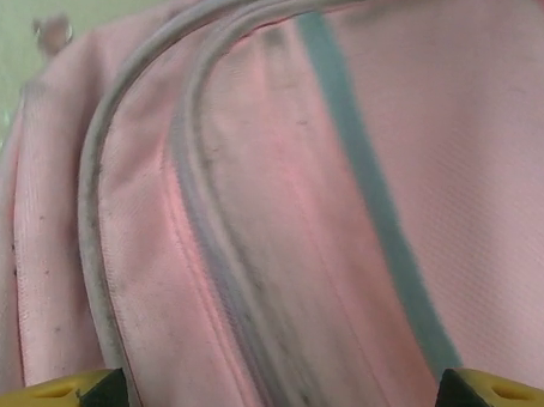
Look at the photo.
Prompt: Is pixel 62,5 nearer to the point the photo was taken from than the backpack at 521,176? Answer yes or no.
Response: No.

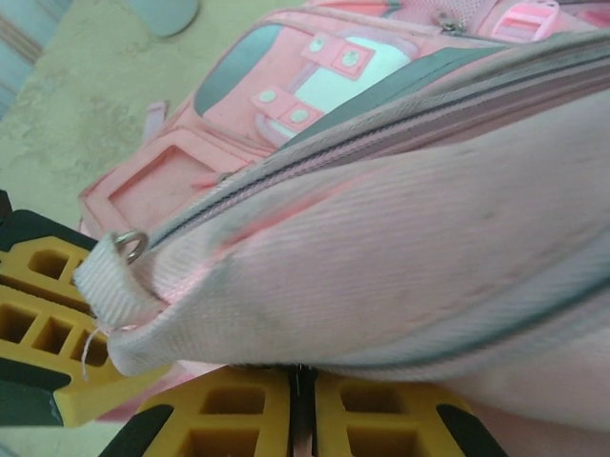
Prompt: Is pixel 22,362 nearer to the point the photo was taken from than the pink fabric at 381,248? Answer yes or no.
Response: No.

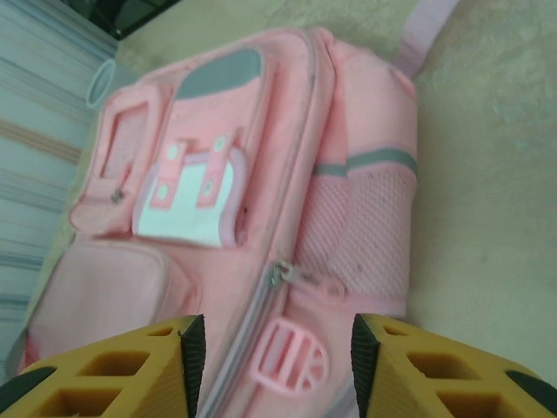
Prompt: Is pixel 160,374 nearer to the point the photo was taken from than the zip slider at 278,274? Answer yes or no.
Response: Yes.

